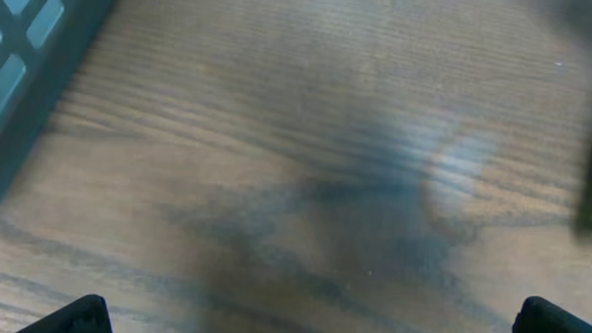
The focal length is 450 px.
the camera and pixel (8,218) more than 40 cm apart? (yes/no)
no
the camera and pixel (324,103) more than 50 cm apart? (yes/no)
no
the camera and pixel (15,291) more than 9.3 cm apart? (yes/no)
yes
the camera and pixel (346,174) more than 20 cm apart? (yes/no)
yes
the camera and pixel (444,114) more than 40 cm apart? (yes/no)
no
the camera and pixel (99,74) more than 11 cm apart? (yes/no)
yes
